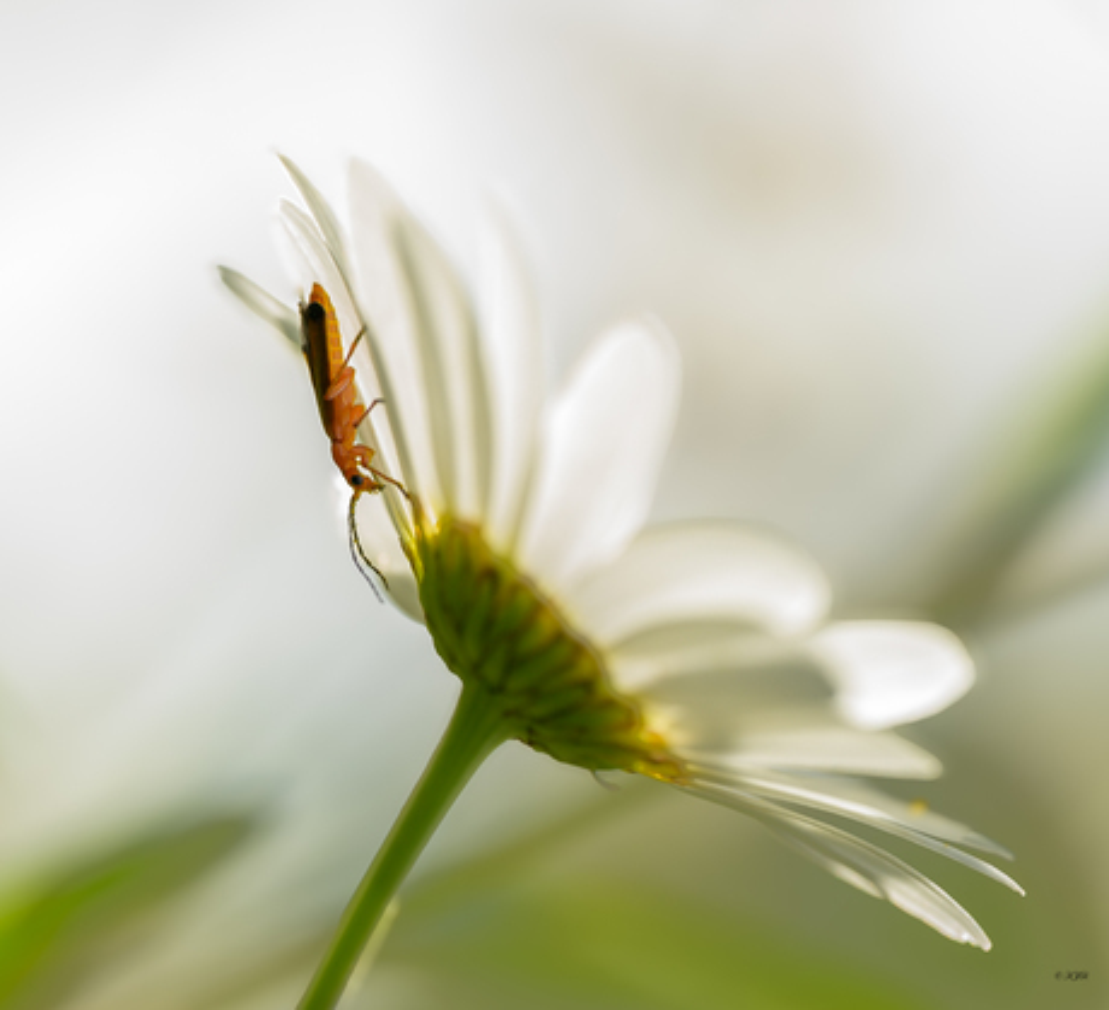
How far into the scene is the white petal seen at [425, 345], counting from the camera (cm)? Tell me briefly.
Measured from the camera, the white petal seen at [425, 345] is 7.4 cm away.
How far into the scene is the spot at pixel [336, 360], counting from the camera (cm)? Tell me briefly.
Measured from the camera, the spot at pixel [336, 360] is 7.7 cm away.
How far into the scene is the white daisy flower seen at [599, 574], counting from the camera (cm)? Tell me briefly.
Measured from the camera, the white daisy flower seen at [599, 574] is 7.4 cm away.
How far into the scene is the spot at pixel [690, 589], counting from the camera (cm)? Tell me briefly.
Measured from the camera, the spot at pixel [690, 589] is 7.3 cm away.
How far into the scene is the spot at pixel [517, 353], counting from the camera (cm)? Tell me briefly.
Measured from the camera, the spot at pixel [517, 353] is 7.3 cm away.
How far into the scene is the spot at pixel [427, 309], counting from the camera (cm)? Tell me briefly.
Measured from the camera, the spot at pixel [427, 309] is 7.3 cm away.
